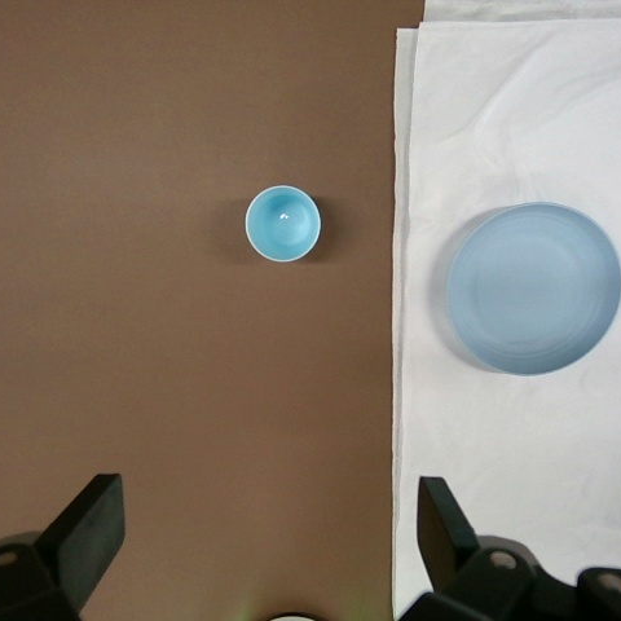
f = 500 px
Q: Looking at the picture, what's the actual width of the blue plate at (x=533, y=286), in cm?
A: Something like 20.5 centimeters.
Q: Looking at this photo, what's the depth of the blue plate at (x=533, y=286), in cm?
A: It's 58.3 centimeters away.
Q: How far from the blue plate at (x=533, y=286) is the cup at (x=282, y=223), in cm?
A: Just about 30.2 centimeters.
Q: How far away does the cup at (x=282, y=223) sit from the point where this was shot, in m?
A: 0.580 meters.
